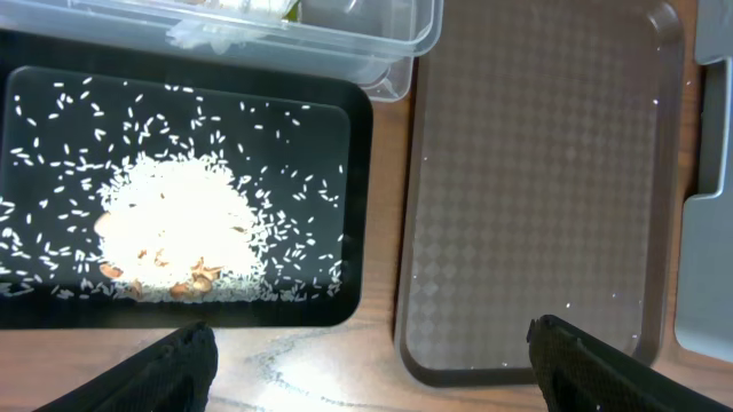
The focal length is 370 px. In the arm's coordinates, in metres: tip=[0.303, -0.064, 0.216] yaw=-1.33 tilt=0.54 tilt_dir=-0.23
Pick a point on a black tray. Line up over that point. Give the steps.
Black tray: pixel (34, 55)
Going straight down, the gripper lands at: (296, 251)
Offset right in the picture ≈ -0.181 m
Offset up in the picture ≈ 0.138 m
Picture right, in the arm's axes = (cos(yaw), sin(yaw)) = (cos(-1.33), sin(-1.33)) = (0.238, -0.971)
Picture up, in the arm's axes = (-sin(yaw), cos(yaw)) = (0.971, 0.238)
Move = offset right × picture right + offset up × picture up = -0.181 × (0.238, -0.971) + 0.138 × (0.971, 0.238) = (0.091, 0.209) m
Goal = tip + move = (0.303, -0.064) + (0.091, 0.209) = (0.394, 0.145) m
Length of the move = √(0.091² + 0.209²) = 0.228 m
Lined up before the move (within 0.02 m)? 0.228 ≥ 0.02, so no
